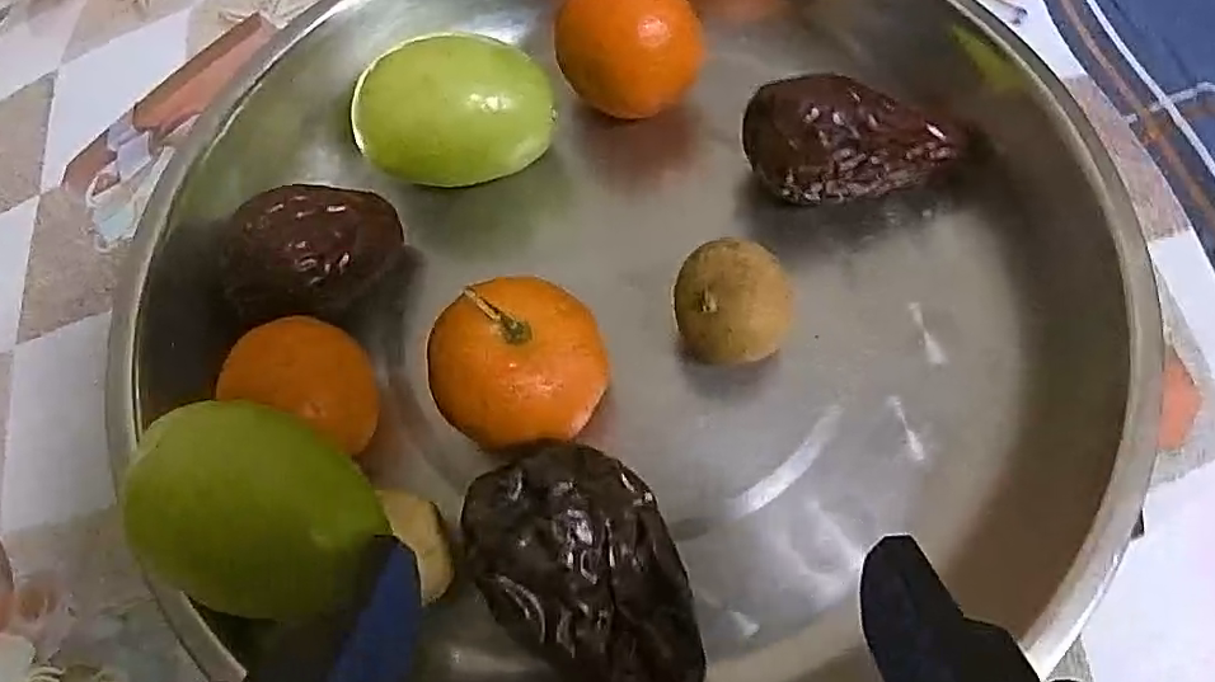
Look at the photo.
**To move the steel bowl at (1046, 187) away from the middle of the image, do I slide it right or left?**
Right.

**If this photo were flipped horizontally, which side would the steel bowl at (1046, 187) be on, right or left?**
Left.

